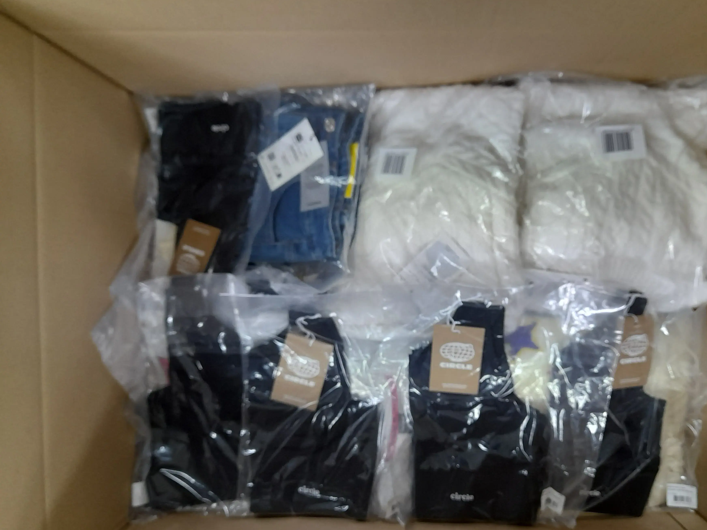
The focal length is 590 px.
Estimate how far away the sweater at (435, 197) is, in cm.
77.8
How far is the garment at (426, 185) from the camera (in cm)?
77.8
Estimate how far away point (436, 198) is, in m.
0.75
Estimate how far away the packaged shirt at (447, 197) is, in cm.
77.8
